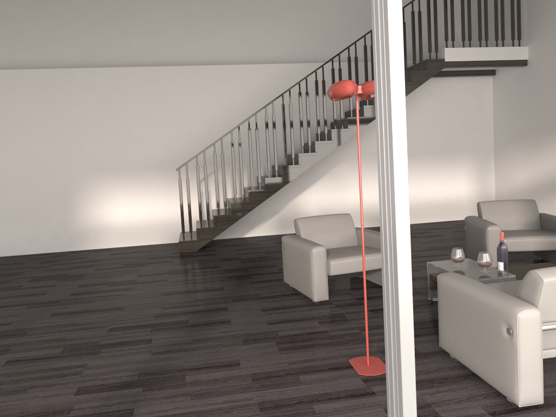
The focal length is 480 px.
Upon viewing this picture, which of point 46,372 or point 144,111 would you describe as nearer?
point 46,372

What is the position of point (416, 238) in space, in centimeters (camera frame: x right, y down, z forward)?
(215, 76, 745)

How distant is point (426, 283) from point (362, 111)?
3.58 meters

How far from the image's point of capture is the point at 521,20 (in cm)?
819

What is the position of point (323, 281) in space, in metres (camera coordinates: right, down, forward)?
(0.41, 0.84, 4.40)

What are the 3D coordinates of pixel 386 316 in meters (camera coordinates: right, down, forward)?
(0.43, 0.50, 1.91)

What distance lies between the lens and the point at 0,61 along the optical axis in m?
8.59

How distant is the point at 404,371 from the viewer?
5.92ft

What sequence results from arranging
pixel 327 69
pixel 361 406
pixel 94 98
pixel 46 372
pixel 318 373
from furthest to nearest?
1. pixel 327 69
2. pixel 94 98
3. pixel 46 372
4. pixel 318 373
5. pixel 361 406

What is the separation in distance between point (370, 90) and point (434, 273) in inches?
86.5

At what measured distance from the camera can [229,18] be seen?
30.2ft

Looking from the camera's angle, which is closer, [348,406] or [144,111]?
[348,406]

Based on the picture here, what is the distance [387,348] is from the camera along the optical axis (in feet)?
6.30

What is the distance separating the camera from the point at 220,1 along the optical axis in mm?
9160

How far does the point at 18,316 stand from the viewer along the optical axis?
453cm

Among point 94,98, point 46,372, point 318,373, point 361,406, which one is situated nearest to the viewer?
point 361,406

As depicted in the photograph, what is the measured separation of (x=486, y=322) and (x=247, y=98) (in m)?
6.38

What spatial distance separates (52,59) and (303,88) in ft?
15.0

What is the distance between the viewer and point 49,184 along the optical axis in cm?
790

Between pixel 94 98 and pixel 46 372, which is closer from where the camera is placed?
pixel 46 372

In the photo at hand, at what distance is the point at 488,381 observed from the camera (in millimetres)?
2676

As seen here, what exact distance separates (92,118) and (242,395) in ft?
20.9

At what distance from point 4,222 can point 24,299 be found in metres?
3.26
